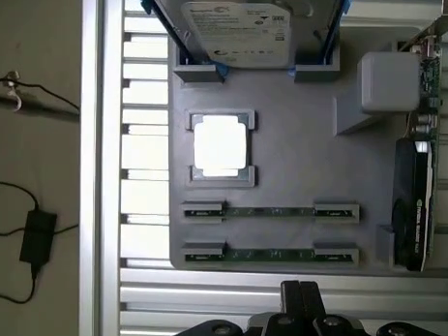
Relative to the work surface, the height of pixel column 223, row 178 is 1.9 centimetres.
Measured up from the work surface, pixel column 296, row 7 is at 12.5 centimetres.
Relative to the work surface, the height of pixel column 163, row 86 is 0.0 centimetres.
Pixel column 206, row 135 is 2.2 centimetres above the work surface.
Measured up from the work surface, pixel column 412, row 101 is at 14.7 centimetres.
